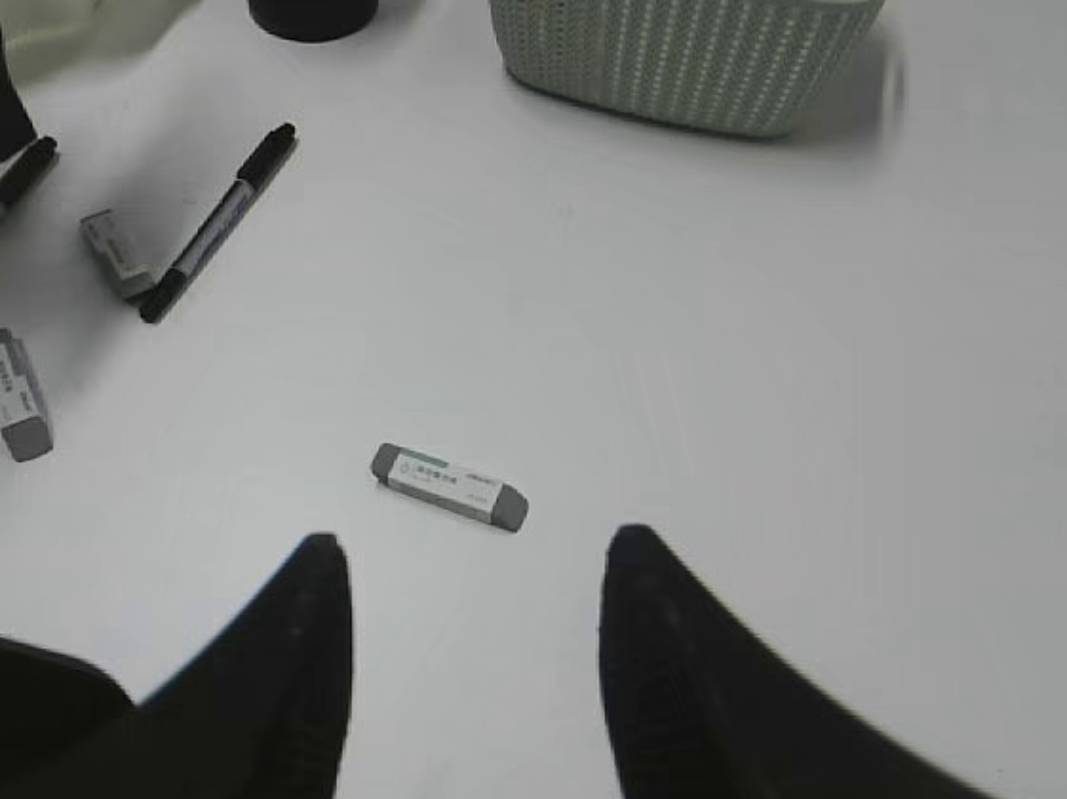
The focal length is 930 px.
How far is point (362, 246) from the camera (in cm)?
43.6
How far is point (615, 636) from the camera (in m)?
0.11
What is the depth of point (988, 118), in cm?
50.4
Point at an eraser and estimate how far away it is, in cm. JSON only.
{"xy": [451, 484], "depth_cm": 35.8}
